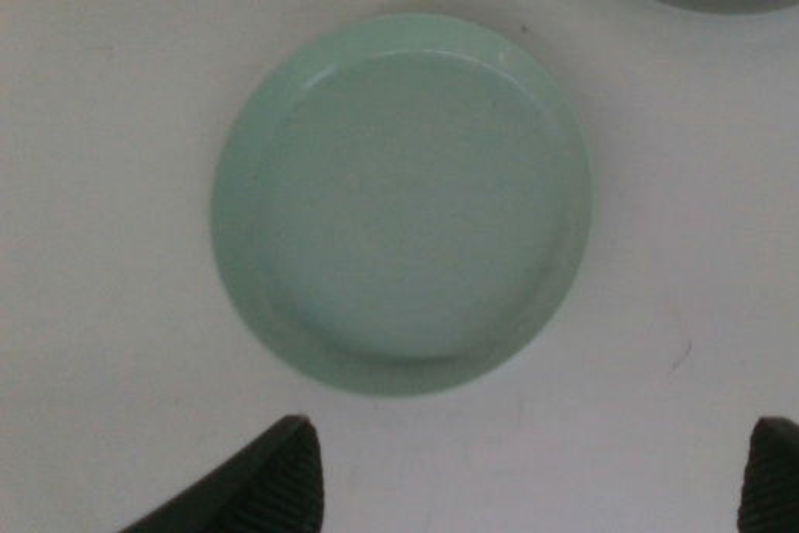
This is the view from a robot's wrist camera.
In which lateral direction, left or right, does the mint bowl at (401,202) sit relative to the gripper?
left
Does the TCP fall short of the mint bowl at (401,202) after 10 cm along its heading?
yes
